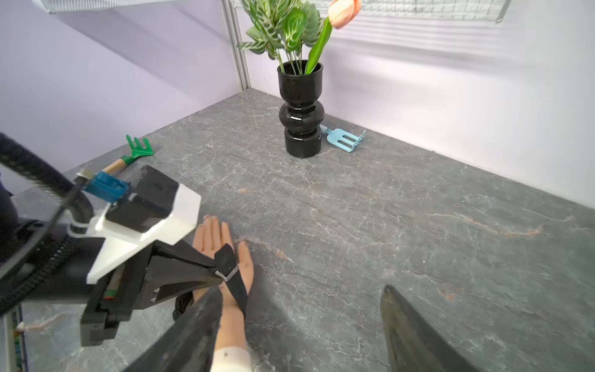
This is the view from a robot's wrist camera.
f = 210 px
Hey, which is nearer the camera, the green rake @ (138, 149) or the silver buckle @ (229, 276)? The silver buckle.
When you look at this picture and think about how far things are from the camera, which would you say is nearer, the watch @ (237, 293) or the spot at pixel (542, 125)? The watch @ (237, 293).
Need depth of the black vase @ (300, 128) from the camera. 45.0 centimetres.
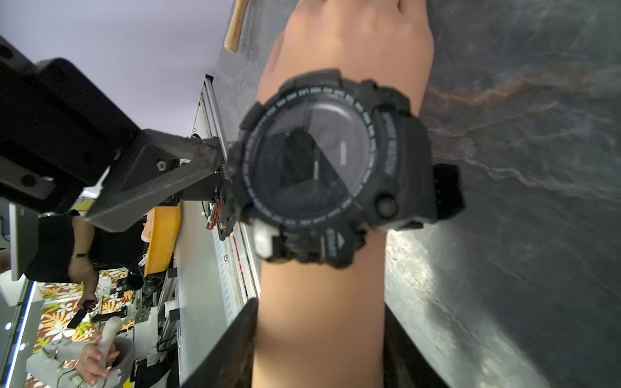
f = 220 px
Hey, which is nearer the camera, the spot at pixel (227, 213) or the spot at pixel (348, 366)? The spot at pixel (348, 366).
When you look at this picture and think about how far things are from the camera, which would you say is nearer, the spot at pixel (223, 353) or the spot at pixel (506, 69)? The spot at pixel (223, 353).
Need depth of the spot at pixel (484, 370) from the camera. 9.8 centimetres.
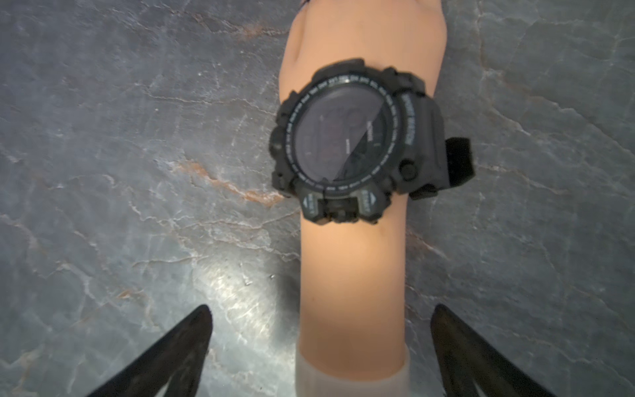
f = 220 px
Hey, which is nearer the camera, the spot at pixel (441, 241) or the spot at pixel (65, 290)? The spot at pixel (441, 241).
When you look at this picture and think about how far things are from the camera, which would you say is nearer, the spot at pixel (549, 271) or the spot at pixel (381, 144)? The spot at pixel (381, 144).
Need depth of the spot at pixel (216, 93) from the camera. 15.4 centimetres.
